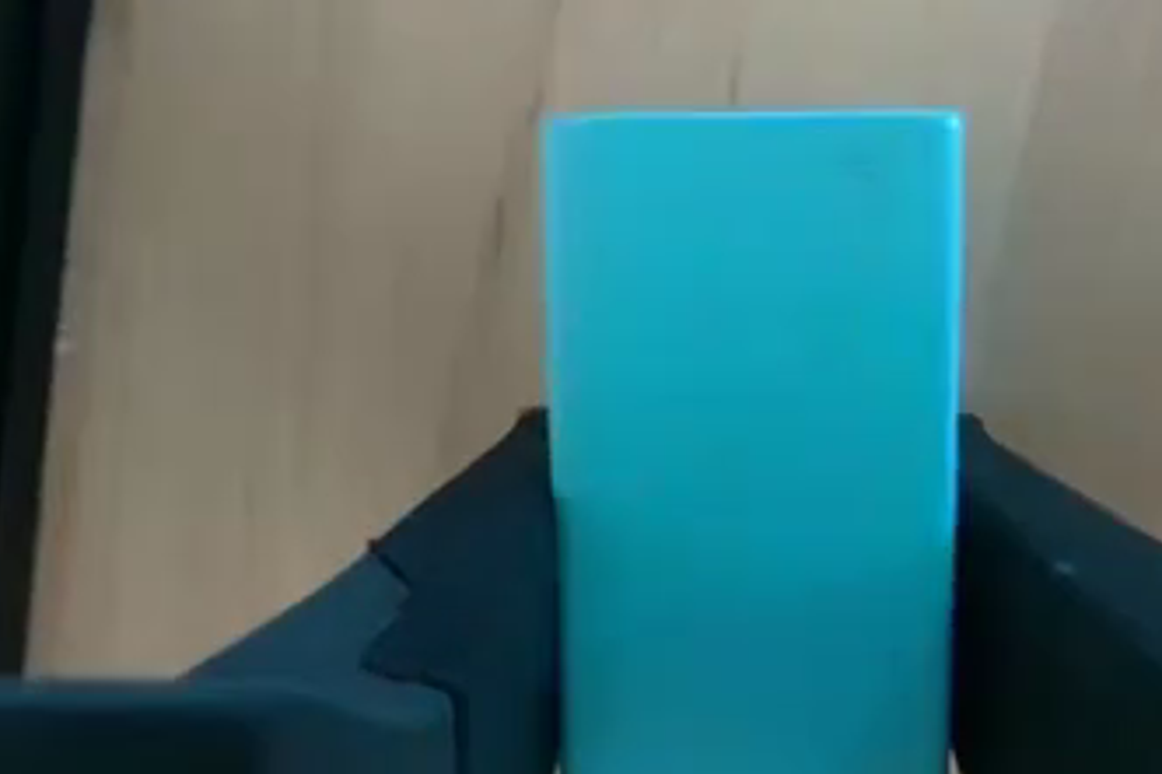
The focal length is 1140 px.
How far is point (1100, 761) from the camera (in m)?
0.066
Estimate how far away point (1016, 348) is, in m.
0.101
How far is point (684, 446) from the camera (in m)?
0.081
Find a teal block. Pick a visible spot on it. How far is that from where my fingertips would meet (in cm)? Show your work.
Where the fingertips would meet: at (752, 470), depth ≈ 11.0 cm
Teal block: at (750, 229), depth ≈ 7.9 cm
Ahead = object depth - fingertip depth = 7.9 - 11.0 = -3.1 cm
Right of the fingertips ≈ -0.3 cm
Down from the fingertips ≈ -2.2 cm
Total distance = sqrt(ahead^2 + right^2 + down^2) = sqrt((-3.1)^2 + (-0.3)^2 + (-2.2)^2) = 3.8 cm
